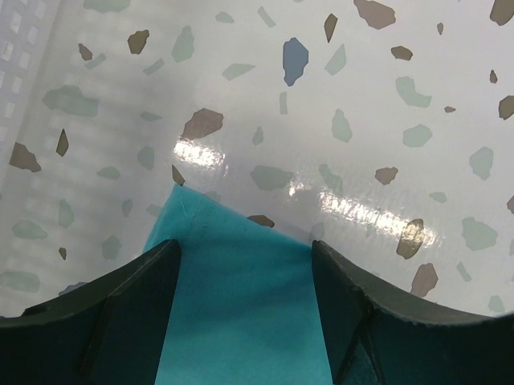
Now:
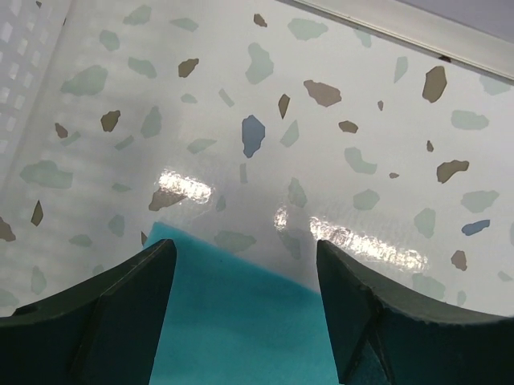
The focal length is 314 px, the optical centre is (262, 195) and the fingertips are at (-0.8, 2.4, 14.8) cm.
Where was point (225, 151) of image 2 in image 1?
[263, 79]
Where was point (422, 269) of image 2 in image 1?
[474, 213]
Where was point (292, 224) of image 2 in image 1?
[335, 161]
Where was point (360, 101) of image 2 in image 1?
[416, 23]
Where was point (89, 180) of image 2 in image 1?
[116, 108]
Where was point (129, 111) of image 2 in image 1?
[159, 31]
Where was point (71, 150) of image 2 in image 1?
[96, 74]
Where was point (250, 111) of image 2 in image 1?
[292, 32]
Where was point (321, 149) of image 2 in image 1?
[370, 78]
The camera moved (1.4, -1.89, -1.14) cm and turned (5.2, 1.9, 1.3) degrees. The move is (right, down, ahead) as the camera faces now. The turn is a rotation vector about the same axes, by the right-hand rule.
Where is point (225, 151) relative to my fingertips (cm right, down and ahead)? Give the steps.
Match in image 1: (263, 79)
Lens distortion: small
Corrected for the turn = (263, 79) rotated by (-5.2, -1.9, -1.3) degrees = (250, 110)
Parallax in y = 110 - 151 = -41 px
Pixels from centre = 110 - 195 = -85 px
Depth = (focal length * move down - pixels from centre * move ahead) / parallax = (314 * (-1.89) - (-85) * (-1.14)) / (-41) = (-593.46 - 96.9) / (-41) = -690.36 / (-41) = 16.8 cm
Right of the camera = (x - centre x) * depth / focal length = (225 - 262) * 16.8 / 314 = -2.0 cm
Down from the camera = (y - centre y) * depth / focal length = (151 - 195) * 16.8 / 314 = -2.4 cm
From the fingertips = (right, down, depth) - fingertips = (-2.0, -2.4, 16.8) - (-0.8, 2.4, 14.8) = (-1.2, -4.8, 2.0) cm
Between the fingers? no
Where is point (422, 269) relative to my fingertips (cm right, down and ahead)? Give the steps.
Match in image 1: (474, 213)
Lens distortion: small
Corrected for the turn = (474, 213) rotated by (-5.2, -1.9, -1.3) degrees = (462, 236)
Parallax in x = 462 - 422 = 40 px
Pixels from centre = 462 - 262 = 200 px
Depth = (focal length * move right - pixels from centre * move ahead) / parallax = (314 * 1.4 - 200 * (-1.14)) / 40 = (439.6 - (-228)) / 40 = 667.6 / 40 = 16.7 cm
Right of the camera = (x - centre x) * depth / focal length = (422 - 262) * 16.7 / 314 = 8.5 cm
Down from the camera = (y - centre y) * depth / focal length = (269 - 195) * 16.7 / 314 = 3.9 cm
From the fingertips = (right, down, depth) - fingertips = (8.5, 3.9, 16.7) - (-0.8, 2.4, 14.8) = (9.3, 1.5, 1.9) cm
Between the fingers? no
